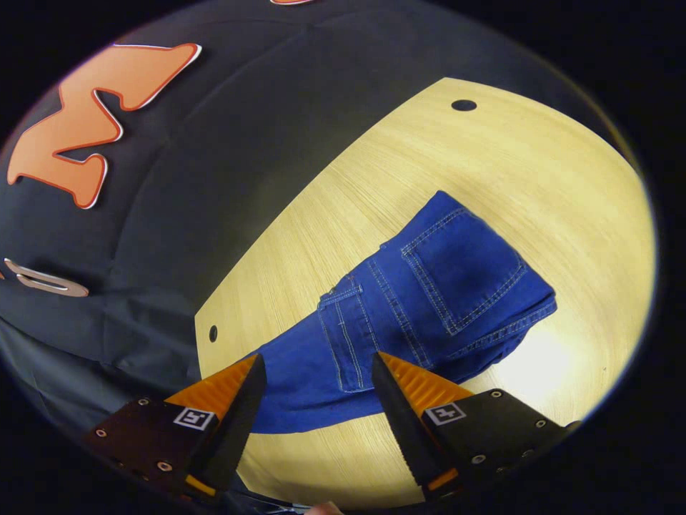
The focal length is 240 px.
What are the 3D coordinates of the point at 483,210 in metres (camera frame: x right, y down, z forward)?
(0.170, -0.063, 0.232)

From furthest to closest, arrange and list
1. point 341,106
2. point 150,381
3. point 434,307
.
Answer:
point 150,381 → point 341,106 → point 434,307

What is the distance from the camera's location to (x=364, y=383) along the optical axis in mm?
218

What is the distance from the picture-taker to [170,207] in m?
0.34

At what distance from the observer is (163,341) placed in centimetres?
56.2

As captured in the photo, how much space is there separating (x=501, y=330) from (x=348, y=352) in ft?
0.56

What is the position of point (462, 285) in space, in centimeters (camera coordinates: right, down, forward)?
(11.5, 2.9, 19.5)

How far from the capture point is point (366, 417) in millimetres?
220

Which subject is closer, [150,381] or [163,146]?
[163,146]

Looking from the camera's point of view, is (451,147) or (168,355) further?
(168,355)

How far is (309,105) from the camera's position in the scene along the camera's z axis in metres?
0.32

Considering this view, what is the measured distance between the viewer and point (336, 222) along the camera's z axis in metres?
0.38

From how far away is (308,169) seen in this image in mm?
433

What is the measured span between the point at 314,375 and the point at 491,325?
0.22 metres

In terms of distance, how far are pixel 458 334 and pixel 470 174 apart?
0.22m

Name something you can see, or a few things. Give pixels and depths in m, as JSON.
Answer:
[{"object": "back pocket", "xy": [463, 275], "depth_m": 0.197}, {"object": "jeans", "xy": [424, 300], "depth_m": 0.215}]

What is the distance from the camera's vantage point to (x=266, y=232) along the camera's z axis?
0.51 meters

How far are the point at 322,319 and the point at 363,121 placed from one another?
1.373ft
